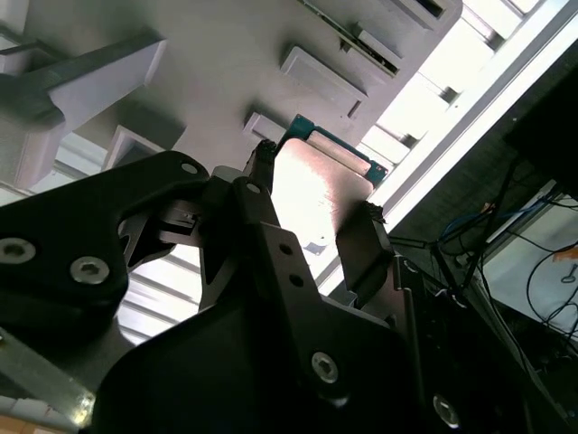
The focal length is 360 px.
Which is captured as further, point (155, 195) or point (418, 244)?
point (418, 244)

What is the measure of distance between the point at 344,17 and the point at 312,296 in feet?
0.628

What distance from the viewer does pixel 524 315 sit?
1.495m

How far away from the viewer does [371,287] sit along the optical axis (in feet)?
0.412

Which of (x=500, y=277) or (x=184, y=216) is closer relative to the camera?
(x=184, y=216)

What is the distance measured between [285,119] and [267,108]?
0.047 feet

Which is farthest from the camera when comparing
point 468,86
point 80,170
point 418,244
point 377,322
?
point 418,244

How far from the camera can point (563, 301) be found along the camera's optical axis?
4.395ft

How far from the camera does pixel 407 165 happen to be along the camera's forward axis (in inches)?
10.71

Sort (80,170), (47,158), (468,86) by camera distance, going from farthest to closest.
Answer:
1. (80,170)
2. (468,86)
3. (47,158)

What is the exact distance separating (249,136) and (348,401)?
0.687 feet

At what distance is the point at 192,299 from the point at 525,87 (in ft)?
1.077

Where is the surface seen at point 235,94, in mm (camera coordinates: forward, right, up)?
(237, -35, 80)

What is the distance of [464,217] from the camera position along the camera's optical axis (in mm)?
1275

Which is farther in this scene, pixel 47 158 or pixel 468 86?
pixel 468 86

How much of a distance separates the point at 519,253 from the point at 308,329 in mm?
1385

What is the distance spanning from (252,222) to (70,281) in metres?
0.043

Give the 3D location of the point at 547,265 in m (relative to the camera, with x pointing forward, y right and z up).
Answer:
(1.234, 0.907, -0.174)

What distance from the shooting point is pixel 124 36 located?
0.219m

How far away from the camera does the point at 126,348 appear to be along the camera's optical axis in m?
0.065

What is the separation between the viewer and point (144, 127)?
0.242 m

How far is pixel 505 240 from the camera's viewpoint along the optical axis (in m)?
1.188

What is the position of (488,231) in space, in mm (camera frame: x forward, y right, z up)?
(1076, 606, -48)
